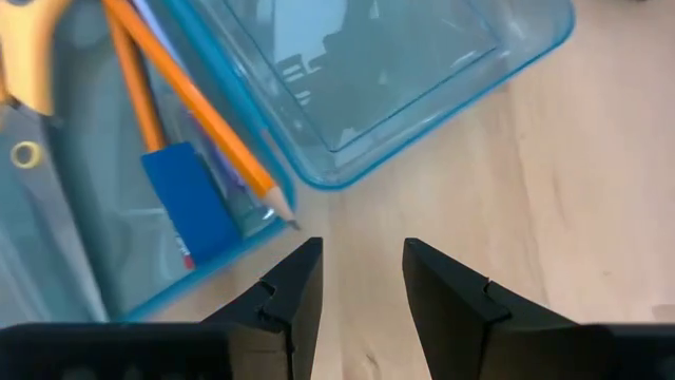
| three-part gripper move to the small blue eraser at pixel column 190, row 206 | Left: 6.7 centimeters, up: 0.3 centimeters and forward: 2.8 centimeters. |
